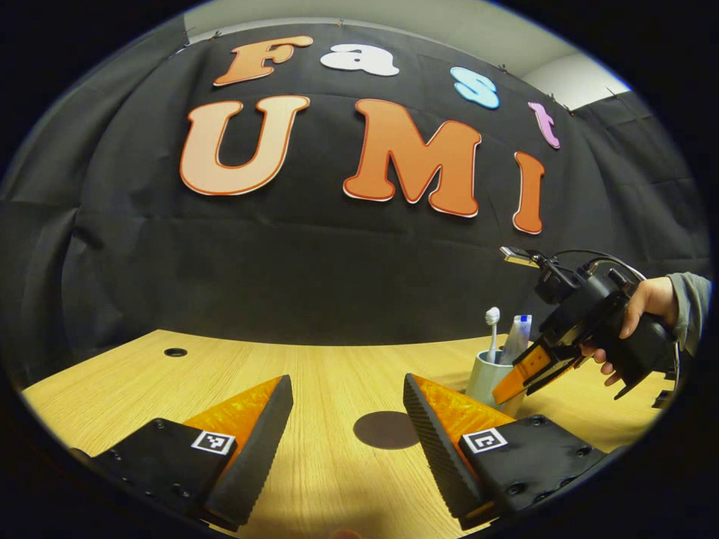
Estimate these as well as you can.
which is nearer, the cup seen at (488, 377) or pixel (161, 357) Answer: The nearer one is the cup seen at (488, 377).
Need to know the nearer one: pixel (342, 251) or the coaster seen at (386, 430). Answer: The nearer one is the coaster seen at (386, 430).
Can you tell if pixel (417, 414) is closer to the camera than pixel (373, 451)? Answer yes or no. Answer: yes
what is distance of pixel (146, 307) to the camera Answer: Around 0.444 m.
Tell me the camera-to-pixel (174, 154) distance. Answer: Roughly 0.422 m.
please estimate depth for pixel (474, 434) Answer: It's 0.065 m away.
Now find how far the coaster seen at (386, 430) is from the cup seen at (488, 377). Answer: Somewhere around 0.172 m.
